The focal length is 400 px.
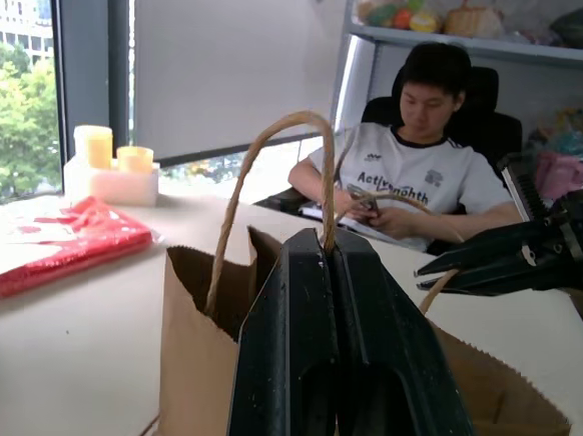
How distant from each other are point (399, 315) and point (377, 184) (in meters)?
1.073

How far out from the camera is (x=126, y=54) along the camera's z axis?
3.066ft

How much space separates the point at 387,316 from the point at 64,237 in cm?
51.6

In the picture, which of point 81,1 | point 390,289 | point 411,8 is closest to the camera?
point 390,289

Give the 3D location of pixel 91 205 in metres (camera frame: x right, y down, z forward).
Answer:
(-0.306, -0.019, 0.594)

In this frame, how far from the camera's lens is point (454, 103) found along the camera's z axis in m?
1.060

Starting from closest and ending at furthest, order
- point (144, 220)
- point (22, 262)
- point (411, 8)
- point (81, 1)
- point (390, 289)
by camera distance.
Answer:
point (390, 289) < point (22, 262) < point (144, 220) < point (81, 1) < point (411, 8)

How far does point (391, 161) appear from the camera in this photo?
1121 millimetres

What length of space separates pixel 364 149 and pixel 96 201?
0.779 meters

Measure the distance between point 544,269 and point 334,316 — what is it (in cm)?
20.6

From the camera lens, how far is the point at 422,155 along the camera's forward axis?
1111mm

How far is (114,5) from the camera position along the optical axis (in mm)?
891

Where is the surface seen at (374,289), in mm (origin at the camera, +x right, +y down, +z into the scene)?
(14, 12, 69)

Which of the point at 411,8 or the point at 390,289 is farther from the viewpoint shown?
the point at 411,8

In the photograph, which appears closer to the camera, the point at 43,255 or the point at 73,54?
the point at 43,255

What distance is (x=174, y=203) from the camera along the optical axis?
2.434 feet

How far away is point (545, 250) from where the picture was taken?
0.225m

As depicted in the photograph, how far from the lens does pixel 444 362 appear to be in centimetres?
6.2

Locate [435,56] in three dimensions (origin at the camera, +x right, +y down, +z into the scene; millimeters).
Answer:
(367, -414, 1012)

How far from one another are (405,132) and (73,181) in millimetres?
873

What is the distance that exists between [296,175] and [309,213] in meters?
0.214

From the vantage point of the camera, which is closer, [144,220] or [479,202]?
[144,220]

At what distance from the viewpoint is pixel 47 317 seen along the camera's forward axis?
39.0 centimetres
